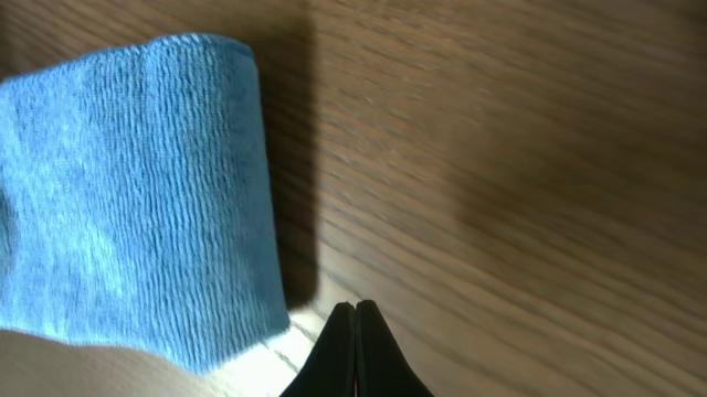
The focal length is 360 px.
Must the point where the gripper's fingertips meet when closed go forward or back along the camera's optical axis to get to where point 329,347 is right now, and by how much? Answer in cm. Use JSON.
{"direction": "back", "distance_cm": 2.7}

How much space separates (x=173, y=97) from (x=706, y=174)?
0.185 meters

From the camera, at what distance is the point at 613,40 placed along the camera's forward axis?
12.7 cm

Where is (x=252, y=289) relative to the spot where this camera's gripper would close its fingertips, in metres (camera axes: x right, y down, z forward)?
(-0.036, -0.001, 0.036)

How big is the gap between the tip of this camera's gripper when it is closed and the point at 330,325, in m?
0.018

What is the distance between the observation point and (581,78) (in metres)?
0.130

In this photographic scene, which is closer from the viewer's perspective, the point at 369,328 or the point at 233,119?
the point at 369,328

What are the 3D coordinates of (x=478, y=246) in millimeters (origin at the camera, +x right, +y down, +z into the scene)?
(51, 20, 143)

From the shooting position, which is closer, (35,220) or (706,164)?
(706,164)

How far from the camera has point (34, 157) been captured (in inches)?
5.84

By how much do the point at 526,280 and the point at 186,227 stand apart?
0.423 feet

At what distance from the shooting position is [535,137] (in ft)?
0.442

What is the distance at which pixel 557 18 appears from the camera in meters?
0.130

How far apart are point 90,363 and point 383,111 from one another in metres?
0.206

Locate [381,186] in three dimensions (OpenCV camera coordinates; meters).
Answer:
(0.013, -0.004, 0.150)

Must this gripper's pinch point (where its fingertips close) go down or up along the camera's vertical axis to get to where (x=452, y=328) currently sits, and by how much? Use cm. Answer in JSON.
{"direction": "down", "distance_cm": 2.0}

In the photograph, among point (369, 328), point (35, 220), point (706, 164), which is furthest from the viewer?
point (35, 220)

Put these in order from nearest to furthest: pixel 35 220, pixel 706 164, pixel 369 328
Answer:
pixel 369 328 → pixel 706 164 → pixel 35 220

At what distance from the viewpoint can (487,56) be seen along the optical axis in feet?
0.447

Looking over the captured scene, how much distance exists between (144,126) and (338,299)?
102mm

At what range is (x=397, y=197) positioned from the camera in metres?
0.148

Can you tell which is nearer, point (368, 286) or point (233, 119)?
point (233, 119)

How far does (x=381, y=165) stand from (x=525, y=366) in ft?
0.326

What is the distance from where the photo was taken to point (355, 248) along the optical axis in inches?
6.08

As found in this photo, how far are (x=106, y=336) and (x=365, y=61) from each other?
15.2 cm

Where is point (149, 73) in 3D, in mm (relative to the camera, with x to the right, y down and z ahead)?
(-69, -42, 122)

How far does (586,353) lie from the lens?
0.137 metres
